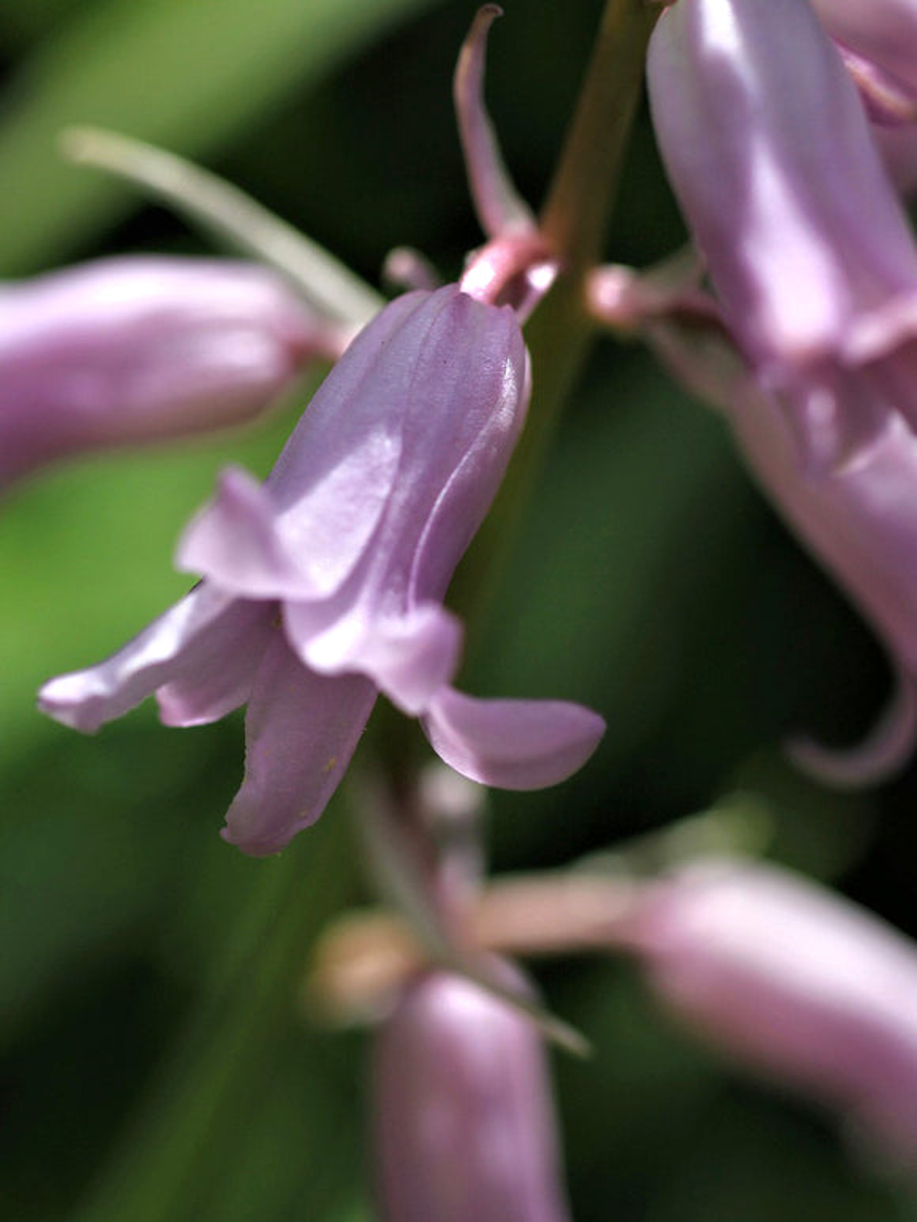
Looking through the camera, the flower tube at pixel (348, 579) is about 0.094 m away.
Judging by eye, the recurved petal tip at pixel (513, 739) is 0.090 m from the camera.
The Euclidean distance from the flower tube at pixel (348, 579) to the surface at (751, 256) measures 0.016 m.
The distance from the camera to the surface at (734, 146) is 0.099 m.
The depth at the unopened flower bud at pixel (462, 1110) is 0.131 m.
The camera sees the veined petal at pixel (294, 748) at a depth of 0.093 m.
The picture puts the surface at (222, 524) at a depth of 0.087 m.
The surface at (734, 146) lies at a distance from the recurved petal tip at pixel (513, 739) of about 0.021 m.
